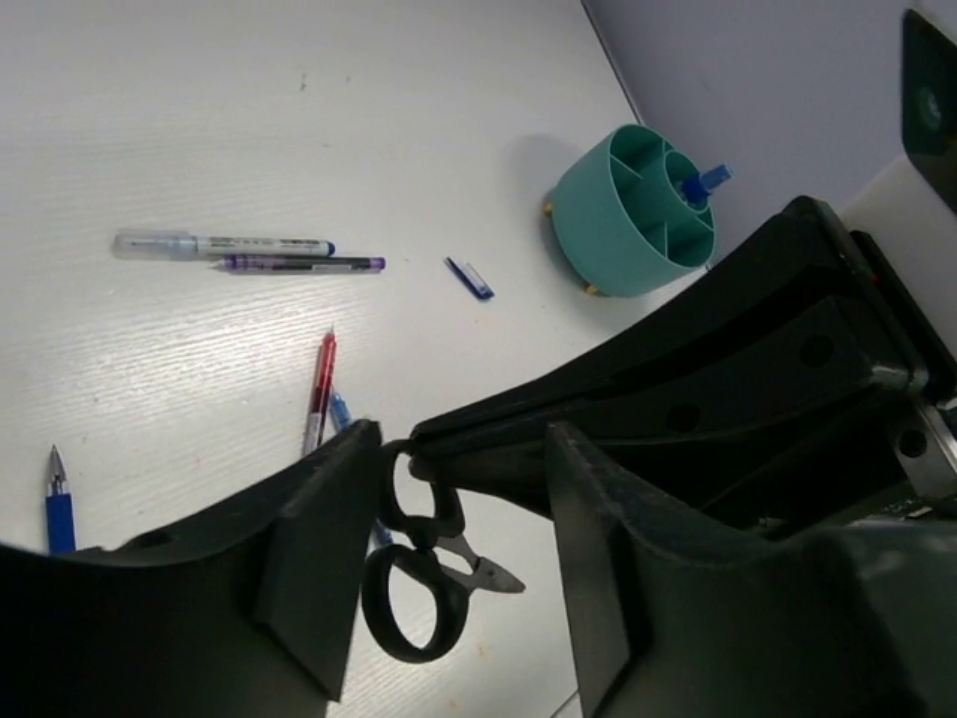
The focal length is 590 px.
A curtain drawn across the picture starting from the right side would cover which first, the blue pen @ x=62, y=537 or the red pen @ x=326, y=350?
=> the red pen
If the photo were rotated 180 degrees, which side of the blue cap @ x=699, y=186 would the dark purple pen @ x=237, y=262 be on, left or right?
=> right
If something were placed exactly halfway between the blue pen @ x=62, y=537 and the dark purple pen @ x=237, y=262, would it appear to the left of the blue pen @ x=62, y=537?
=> no
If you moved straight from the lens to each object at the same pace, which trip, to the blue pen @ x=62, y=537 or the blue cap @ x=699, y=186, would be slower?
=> the blue cap
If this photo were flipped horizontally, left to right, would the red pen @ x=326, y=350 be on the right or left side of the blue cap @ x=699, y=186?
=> right
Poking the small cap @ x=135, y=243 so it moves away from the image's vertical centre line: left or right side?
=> right
